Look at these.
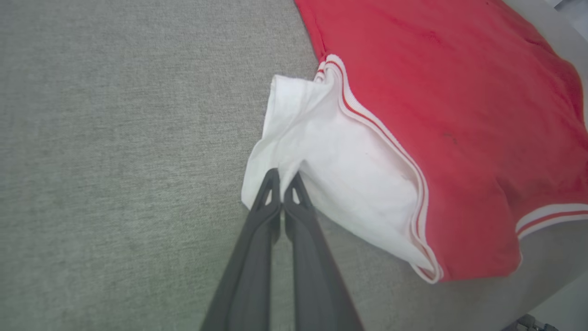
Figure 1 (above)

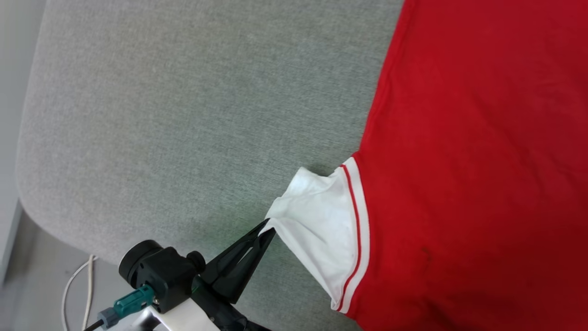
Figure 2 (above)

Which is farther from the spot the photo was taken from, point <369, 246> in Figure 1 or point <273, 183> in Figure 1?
point <369, 246> in Figure 1
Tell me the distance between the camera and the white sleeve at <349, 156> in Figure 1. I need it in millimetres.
148
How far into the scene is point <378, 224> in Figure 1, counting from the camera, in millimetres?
134
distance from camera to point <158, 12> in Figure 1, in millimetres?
162
